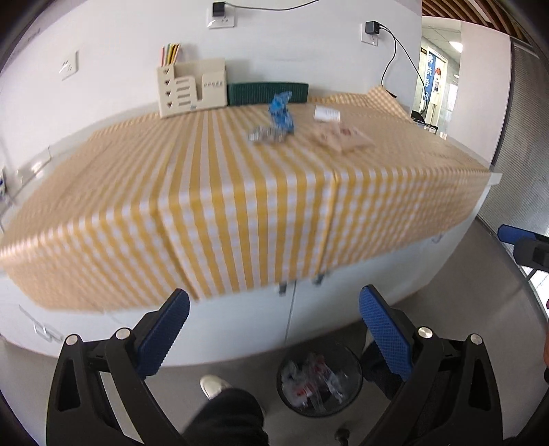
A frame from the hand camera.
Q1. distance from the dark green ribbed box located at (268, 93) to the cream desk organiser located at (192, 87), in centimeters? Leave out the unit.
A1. 23

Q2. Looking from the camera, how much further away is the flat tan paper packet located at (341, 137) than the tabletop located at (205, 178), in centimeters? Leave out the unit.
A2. 7

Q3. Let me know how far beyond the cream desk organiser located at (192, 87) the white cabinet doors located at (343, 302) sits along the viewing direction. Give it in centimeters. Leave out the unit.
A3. 11

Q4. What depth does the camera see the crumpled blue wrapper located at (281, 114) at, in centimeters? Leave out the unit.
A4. 34

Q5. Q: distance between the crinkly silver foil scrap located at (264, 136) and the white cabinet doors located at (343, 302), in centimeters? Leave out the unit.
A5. 51

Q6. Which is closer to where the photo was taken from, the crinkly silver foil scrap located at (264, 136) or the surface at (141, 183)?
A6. surface at (141, 183)

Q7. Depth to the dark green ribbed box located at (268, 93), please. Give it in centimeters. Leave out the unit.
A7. 56

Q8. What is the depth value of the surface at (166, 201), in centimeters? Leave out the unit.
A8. 20

